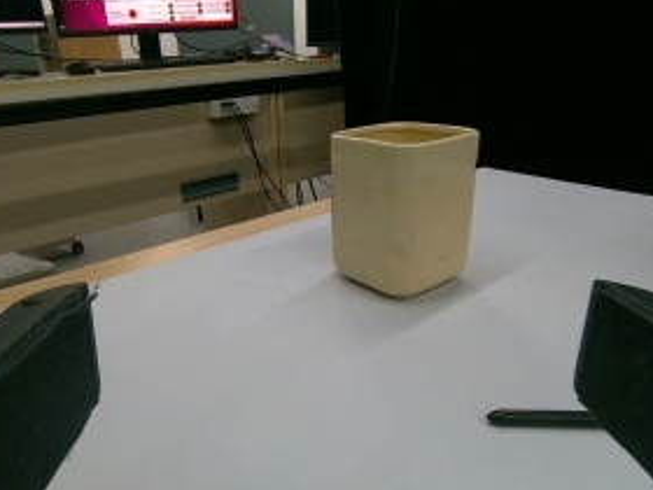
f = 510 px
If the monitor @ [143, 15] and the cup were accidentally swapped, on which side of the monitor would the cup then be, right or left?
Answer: left
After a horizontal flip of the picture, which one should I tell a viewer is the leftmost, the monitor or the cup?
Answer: the cup
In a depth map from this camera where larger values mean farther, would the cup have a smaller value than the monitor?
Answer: yes
